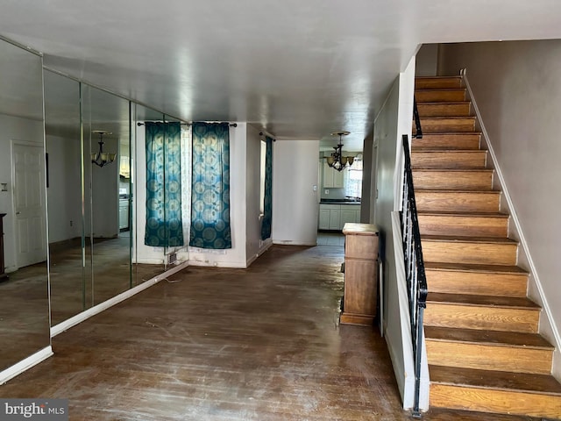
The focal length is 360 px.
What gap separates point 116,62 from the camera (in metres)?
2.94

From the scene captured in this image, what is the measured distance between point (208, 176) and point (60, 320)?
291cm

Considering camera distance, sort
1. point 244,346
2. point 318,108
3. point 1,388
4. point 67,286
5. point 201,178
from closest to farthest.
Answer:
point 1,388, point 244,346, point 67,286, point 318,108, point 201,178

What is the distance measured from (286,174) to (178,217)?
3.08 meters

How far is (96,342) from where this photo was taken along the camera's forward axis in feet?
10.2

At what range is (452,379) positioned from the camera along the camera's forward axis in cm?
232

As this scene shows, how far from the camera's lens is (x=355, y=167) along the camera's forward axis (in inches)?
436

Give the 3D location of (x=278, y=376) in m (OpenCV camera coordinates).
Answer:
(-0.02, 1.19, 2.62)

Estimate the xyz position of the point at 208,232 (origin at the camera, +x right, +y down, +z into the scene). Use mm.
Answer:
(-1152, 356, 5797)

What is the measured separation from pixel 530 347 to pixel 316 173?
5.88 meters

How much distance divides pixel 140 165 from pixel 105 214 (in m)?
1.24

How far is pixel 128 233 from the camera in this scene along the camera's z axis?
4680mm

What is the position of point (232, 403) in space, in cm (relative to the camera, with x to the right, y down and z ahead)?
(-30, 122, 230)

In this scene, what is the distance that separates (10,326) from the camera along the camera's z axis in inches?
107

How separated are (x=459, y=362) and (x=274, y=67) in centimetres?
258

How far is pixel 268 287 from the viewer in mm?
4871

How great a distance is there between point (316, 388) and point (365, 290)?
137 cm

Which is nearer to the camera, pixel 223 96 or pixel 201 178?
pixel 223 96

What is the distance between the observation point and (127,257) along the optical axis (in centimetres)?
464

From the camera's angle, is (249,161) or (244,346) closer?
(244,346)

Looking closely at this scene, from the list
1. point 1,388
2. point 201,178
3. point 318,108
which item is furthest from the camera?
point 201,178

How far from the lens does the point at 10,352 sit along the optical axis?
2672 mm

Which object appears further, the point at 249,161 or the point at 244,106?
the point at 249,161
